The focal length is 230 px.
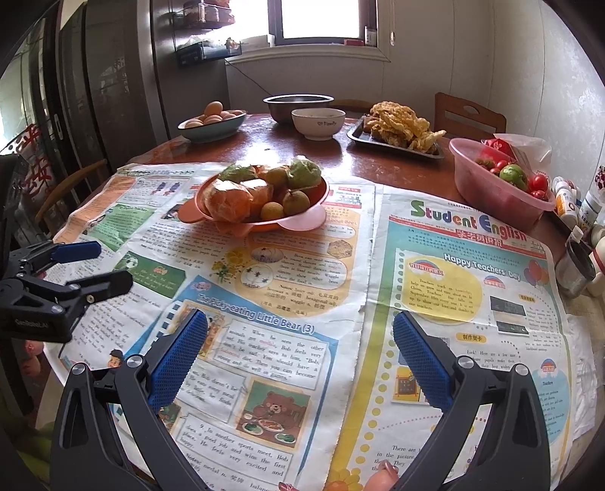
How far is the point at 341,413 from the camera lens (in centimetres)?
11.5

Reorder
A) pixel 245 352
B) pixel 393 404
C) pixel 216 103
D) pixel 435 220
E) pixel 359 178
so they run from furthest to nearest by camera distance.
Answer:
1. pixel 216 103
2. pixel 359 178
3. pixel 435 220
4. pixel 245 352
5. pixel 393 404

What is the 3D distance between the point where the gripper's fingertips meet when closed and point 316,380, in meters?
0.048

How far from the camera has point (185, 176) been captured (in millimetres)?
341

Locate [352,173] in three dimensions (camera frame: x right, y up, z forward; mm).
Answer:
(80, 117, 334)

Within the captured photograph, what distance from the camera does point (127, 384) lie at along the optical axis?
4.9cm

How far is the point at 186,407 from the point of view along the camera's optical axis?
114mm

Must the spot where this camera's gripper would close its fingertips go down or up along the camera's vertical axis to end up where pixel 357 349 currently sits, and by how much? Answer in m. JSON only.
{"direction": "down", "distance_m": 0.032}

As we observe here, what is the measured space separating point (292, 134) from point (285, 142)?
2.16 inches

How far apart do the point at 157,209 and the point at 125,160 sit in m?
0.932

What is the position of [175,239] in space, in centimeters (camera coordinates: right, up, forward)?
(-13.9, 1.1, 23.2)

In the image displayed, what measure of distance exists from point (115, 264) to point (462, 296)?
0.364 metres

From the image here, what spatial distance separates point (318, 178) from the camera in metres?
0.241

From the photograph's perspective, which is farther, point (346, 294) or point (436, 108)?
point (436, 108)

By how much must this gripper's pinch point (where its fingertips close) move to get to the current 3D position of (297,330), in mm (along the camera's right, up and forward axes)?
(-3, -21, 30)

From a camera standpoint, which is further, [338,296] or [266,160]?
[266,160]

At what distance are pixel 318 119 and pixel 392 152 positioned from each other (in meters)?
0.156

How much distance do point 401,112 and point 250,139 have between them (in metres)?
0.338

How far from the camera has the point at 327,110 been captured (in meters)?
0.467

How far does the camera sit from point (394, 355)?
141 mm

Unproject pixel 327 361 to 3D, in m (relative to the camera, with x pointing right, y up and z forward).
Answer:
(0.018, -0.074, 0.140)

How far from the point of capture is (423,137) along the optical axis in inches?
15.20

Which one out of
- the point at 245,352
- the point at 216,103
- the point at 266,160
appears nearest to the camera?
the point at 245,352

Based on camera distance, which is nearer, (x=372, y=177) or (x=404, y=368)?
(x=404, y=368)

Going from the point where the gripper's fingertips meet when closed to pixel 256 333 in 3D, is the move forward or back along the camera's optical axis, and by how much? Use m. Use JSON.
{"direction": "forward", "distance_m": 0.028}

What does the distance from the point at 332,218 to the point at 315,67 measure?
1.173 m

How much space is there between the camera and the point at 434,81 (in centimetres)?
83.5
